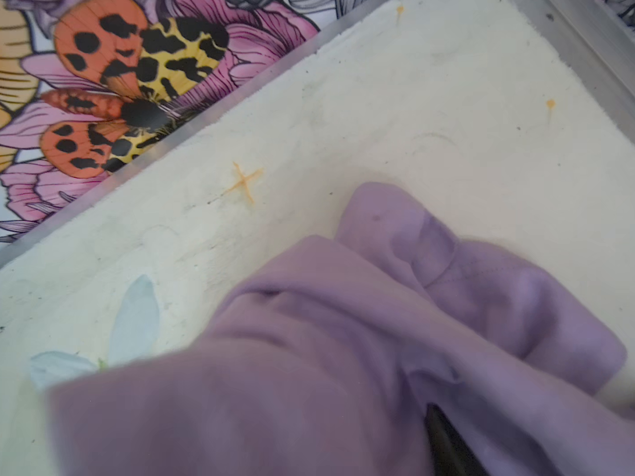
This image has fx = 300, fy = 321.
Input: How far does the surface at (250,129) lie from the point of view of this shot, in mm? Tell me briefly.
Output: I'd say 214 millimeters.
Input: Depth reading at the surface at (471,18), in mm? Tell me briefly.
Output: The surface at (471,18) sits about 184 millimeters away.
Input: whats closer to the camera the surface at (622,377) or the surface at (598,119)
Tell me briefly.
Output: Closer: the surface at (622,377)
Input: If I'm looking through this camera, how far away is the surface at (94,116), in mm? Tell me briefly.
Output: The camera is 221 millimeters from the surface at (94,116).
